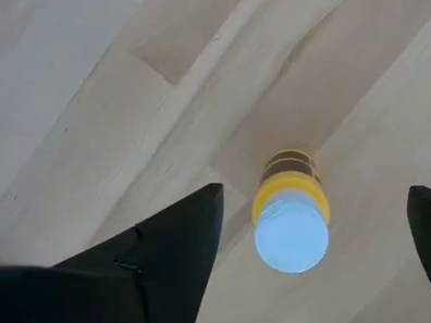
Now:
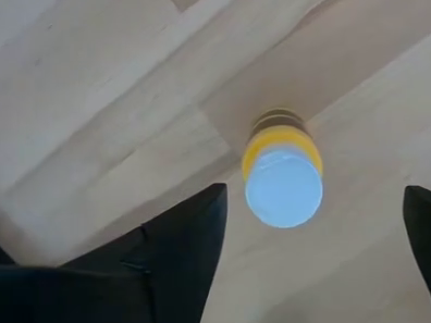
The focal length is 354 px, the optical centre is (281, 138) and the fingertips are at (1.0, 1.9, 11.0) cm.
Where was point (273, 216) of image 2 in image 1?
[286, 264]
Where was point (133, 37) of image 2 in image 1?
[137, 120]
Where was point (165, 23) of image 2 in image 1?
[162, 99]
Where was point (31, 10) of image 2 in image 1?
[47, 119]
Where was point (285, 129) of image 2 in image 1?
[285, 175]
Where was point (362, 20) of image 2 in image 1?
[342, 47]
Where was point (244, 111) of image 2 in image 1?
[252, 160]
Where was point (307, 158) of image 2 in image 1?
[310, 201]
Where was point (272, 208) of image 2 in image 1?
[283, 256]
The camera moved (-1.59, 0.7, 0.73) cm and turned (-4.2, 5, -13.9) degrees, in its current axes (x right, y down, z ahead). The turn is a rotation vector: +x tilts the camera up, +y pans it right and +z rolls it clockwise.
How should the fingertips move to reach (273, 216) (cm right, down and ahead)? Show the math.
Same point in image 1: (286, 264)
Lens distortion: small
Without the rotation = (286, 264) rotated by (4.2, -5, 13.9) degrees = (229, 230)
Shift in x = 229 - 273 = -44 px
Pixels from centre = 229 - 281 = -52 px
Depth = (focal length * move right - pixels from centre * move ahead) / shift = (354 * (-1.59) - (-52) * 0.73) / (-44) = (-562.86 - (-37.96)) / (-44) = -524.9 / (-44) = 11.9 cm
Right of the camera = (x - centre x) * depth / focal length = (273 - 281) * 11.9 / 354 = -0.3 cm
Down from the camera = (y - centre y) * depth / focal length = (216 - 138) * 11.9 / 354 = 2.6 cm
Offset = (right, down, depth) - fingertips = (-0.3, 2.6, 11.9) - (1.0, 1.9, 11.0) = (-1.3, 0.7, 0.9) cm
Between the fingers? maybe
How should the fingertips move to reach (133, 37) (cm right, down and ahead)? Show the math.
Same point in image 1: (137, 120)
Lens distortion: small
Without the rotation = (137, 120) rotated by (4.2, -5, 13.9) degrees = (111, 53)
Shift in x = 111 - 133 = -22 px
Pixels from centre = 111 - 281 = -170 px
Depth = (focal length * move right - pixels from centre * move ahead) / shift = (354 * (-1.59) - (-170) * 0.73) / (-22) = (-562.86 - (-124.1)) / (-22) = -438.76 / (-22) = 19.9 cm
Right of the camera ≈ -8.5 cm
Down from the camera ≈ -5.8 cm
Offset = (right, down, depth) - fingertips = (-8.5, -5.8, 19.9) - (1.0, 1.9, 11.0) = (-9.5, -7.7, 8.9) cm
Between the fingers? no
